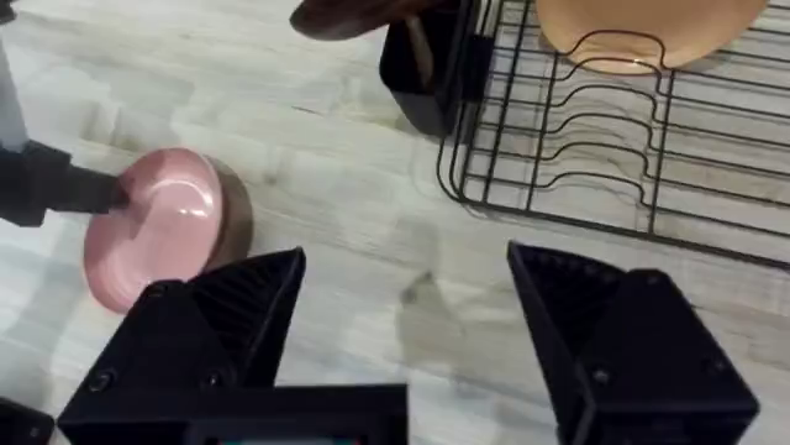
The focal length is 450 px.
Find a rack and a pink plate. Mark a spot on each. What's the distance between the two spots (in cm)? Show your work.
Rack: at (643, 156), depth ≈ 43.1 cm
Pink plate: at (149, 241), depth ≈ 48.9 cm
Difference across the image ≈ 51.1 cm
Depth difference = 48.9 - 43.1 = 5.8 cm
Distance = sqrt(difference across the image^2 + depth difference^2) = sqrt(51.1^2 + 5.8^2) = 51.4 cm
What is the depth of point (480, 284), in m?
0.433
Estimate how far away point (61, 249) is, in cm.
50.4
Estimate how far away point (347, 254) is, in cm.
45.7
